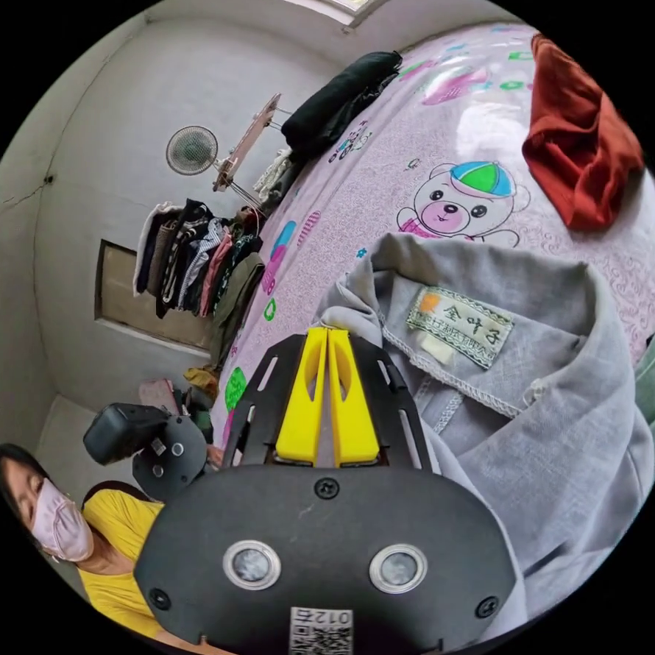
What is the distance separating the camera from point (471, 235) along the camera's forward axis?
0.352ft

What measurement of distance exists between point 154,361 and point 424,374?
97.23 inches

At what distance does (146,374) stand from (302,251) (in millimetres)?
2488

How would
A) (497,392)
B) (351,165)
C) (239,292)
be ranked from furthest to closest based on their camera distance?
(239,292), (351,165), (497,392)

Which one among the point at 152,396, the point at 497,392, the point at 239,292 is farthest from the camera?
the point at 152,396

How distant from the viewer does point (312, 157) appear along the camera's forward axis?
61.9 centimetres

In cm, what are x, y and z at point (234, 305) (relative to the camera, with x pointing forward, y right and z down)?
(51.9, -24.9, -6.1)

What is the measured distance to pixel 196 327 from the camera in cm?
176.5

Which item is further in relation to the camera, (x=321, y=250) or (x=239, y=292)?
(x=239, y=292)

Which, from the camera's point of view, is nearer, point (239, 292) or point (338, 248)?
point (338, 248)

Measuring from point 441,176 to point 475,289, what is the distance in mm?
125

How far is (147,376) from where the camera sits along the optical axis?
1733 millimetres

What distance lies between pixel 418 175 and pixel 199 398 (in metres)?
2.551

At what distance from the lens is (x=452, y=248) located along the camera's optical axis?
0.095 metres

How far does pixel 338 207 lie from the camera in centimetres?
27.2

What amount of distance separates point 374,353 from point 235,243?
77.0 centimetres

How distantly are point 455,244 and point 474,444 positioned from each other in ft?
0.333

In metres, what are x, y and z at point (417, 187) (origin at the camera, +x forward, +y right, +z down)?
(0.157, 0.085, -0.130)

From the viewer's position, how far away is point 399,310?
124mm

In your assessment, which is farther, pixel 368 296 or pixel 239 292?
pixel 239 292

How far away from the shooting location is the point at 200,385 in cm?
180.4

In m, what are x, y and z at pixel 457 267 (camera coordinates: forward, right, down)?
(0.094, 0.068, -0.031)

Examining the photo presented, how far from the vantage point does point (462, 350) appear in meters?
0.086
